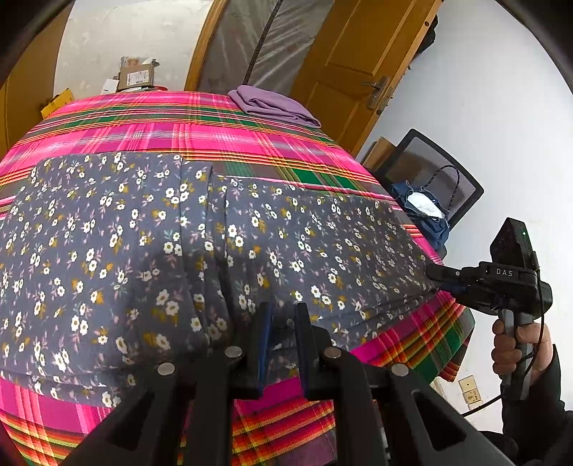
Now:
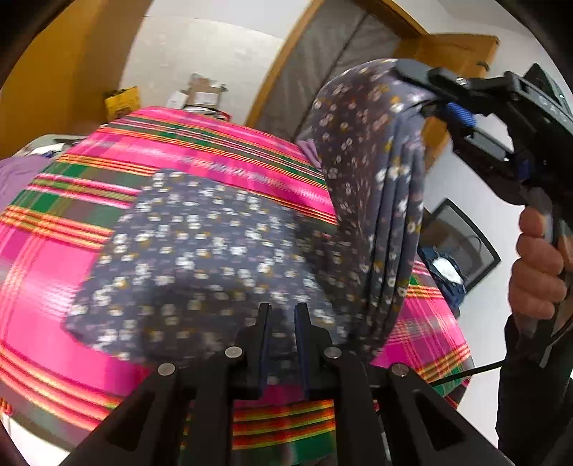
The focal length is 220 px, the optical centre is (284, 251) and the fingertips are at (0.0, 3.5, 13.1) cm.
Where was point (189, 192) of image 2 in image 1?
[57, 176]
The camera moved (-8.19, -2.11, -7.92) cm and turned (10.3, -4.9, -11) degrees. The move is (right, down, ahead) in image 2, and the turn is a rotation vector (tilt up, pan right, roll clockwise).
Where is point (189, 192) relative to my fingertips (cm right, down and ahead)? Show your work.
In image 1: (57, 176)
Lens distortion: too large to triangulate
Depth ≈ 22.0 cm
Right of the camera ≈ -10.5 cm
Down from the camera ≈ -6.5 cm
Offset = (right, down, depth) − fingertips = (-10.5, -6.5, 22.0) − (0.0, 3.5, 13.1) = (-10.5, -10.0, 8.9) cm
Between the fingers? no
